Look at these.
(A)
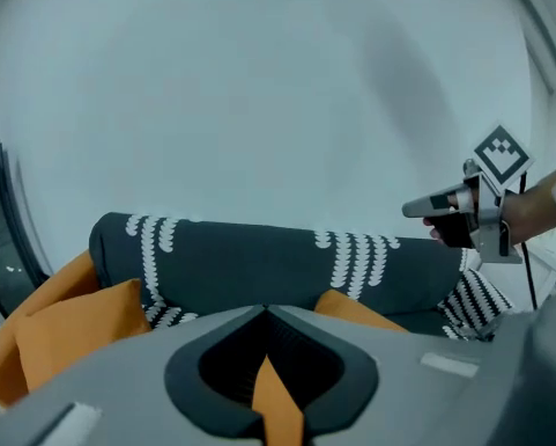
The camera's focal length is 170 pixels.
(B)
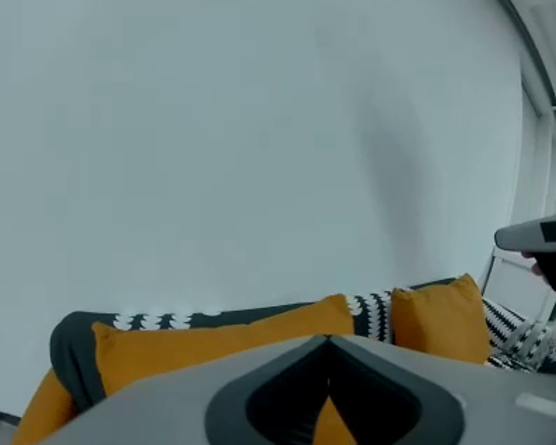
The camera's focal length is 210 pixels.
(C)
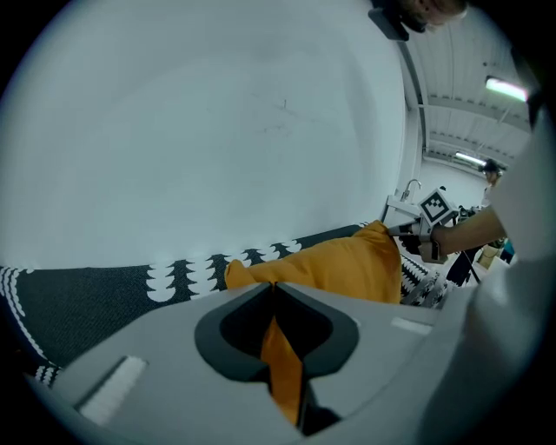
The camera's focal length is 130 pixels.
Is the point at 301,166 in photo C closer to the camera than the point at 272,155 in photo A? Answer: yes
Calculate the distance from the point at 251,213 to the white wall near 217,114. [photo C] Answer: approx. 21.8 centimeters
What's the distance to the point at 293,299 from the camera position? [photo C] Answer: approx. 8.1 centimeters
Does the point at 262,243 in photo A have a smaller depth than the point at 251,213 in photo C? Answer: no
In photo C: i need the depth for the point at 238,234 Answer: approx. 29.9 centimeters
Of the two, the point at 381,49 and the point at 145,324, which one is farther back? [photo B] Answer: the point at 381,49
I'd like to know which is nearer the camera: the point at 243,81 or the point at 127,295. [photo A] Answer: the point at 127,295
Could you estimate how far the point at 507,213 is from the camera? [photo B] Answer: approx. 78.7 centimeters
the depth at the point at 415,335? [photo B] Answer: approx. 43.7 centimeters
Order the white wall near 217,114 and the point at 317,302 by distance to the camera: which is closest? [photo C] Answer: the point at 317,302
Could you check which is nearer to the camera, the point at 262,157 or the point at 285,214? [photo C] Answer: the point at 262,157
